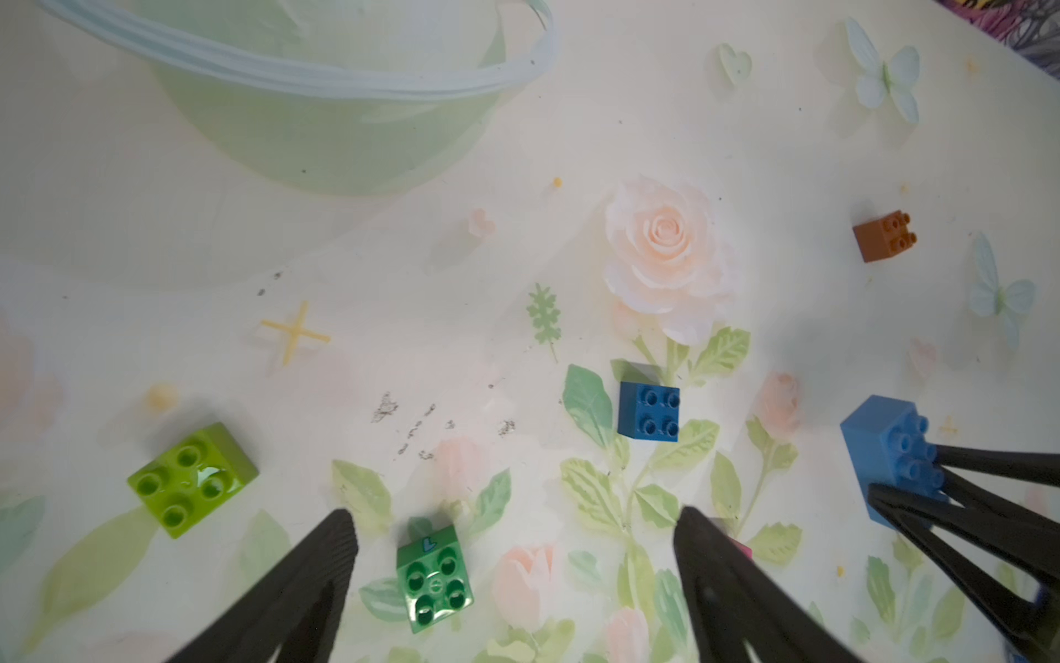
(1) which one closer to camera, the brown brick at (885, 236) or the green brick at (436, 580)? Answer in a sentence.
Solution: I'd say the green brick.
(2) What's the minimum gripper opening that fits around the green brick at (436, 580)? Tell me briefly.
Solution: 0.032 m, roughly.
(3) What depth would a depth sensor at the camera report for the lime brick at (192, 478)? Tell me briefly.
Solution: Close to 0.164 m.
